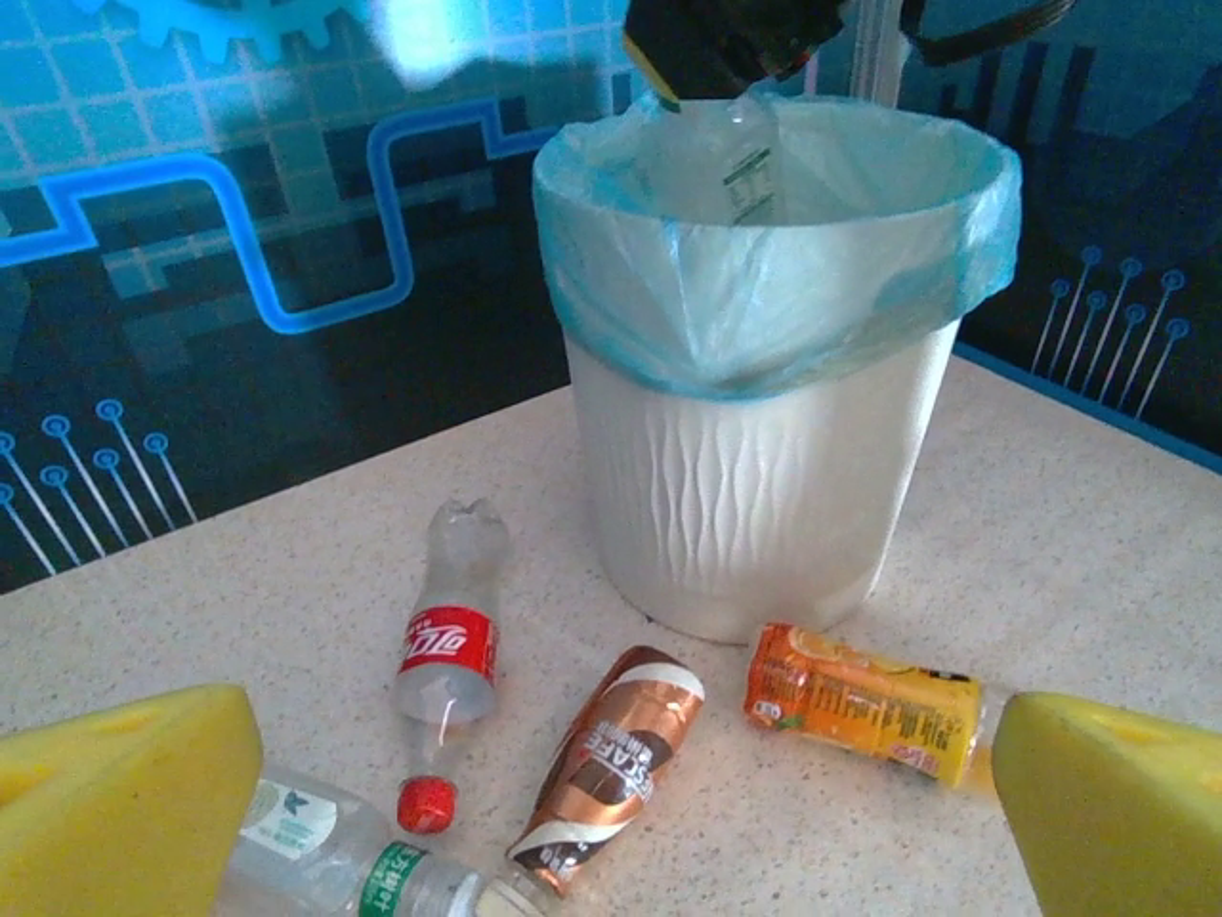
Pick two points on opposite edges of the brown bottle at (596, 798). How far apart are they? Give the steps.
Actual size ~ 4.9 cm
Edge pixels: (550, 770), (630, 818)
Size in pixels = sqrt((630 - 550)**2 + (818 - 770)**2) = 93 px
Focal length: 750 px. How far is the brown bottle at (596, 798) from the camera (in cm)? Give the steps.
Distance from the camera = focal length * actual size / size in pixels = 750 * 4.9 / 93 = 39.5 cm
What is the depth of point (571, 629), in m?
0.533
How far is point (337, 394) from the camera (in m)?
0.670
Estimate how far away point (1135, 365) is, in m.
0.699
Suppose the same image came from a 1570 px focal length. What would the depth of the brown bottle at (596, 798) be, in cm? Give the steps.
Distance from the camera = focal length * actual size / size in pixels = 1570 * 4.9 / 93 = 82.7 cm
